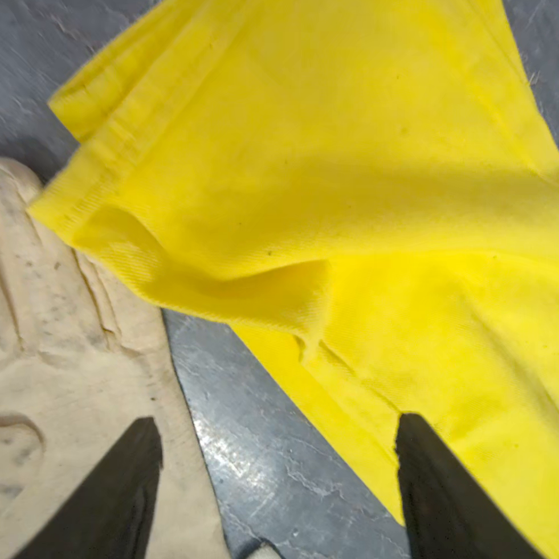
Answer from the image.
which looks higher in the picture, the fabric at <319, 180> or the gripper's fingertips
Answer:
the fabric at <319, 180>
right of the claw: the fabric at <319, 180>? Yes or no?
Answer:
yes
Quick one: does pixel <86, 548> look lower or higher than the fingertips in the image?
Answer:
lower
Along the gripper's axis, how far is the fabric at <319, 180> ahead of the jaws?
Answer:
4.8 in
